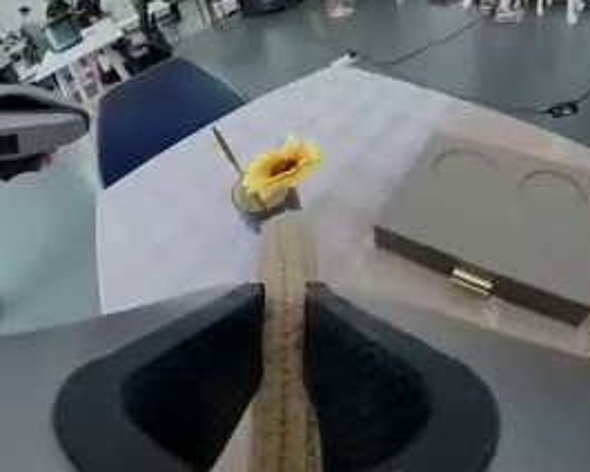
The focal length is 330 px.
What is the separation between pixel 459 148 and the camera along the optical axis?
0.415m

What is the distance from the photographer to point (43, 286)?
1.614 m

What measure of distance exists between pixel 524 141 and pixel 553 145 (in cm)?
4.5

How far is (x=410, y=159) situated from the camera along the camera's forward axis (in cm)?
49.4

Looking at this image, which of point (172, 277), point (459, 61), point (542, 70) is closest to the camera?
point (172, 277)

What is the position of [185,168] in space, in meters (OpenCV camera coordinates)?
(-0.208, -0.122, 0.617)

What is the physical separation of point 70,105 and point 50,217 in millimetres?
2211

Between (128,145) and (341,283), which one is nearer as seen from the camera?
(341,283)

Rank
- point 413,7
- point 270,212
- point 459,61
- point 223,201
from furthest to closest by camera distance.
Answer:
point 413,7 → point 459,61 → point 223,201 → point 270,212

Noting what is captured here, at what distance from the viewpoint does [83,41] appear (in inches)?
71.77

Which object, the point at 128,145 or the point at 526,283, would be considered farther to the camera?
the point at 128,145

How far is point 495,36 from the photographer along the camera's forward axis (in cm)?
195.0

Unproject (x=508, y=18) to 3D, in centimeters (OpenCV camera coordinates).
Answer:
(172.0, -156.8, 200.2)

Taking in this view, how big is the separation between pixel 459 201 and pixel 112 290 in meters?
0.476

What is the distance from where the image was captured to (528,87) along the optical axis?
1.572 metres

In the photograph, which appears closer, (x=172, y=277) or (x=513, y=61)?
(x=172, y=277)

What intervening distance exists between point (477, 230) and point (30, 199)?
2837mm

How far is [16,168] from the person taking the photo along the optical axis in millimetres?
267

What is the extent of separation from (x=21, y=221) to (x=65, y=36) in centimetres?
132.7

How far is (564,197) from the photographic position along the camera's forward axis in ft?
1.080

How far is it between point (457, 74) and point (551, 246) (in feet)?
6.424

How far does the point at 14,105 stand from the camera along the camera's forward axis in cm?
23.6

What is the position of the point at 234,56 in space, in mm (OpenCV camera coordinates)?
(-582, -1665, 2849)
